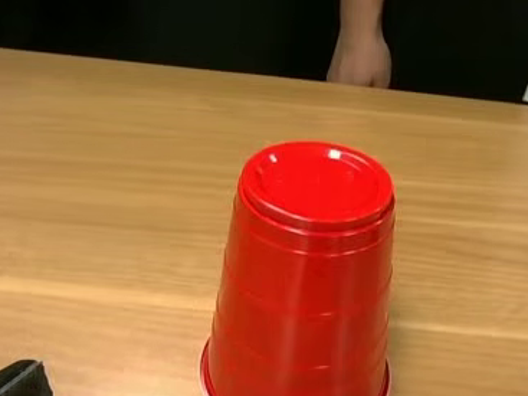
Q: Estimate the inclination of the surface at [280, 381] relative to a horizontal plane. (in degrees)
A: 83 deg.
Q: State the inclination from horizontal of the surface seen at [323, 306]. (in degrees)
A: 82 deg.
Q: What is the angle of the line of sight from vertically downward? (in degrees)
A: 57 deg.
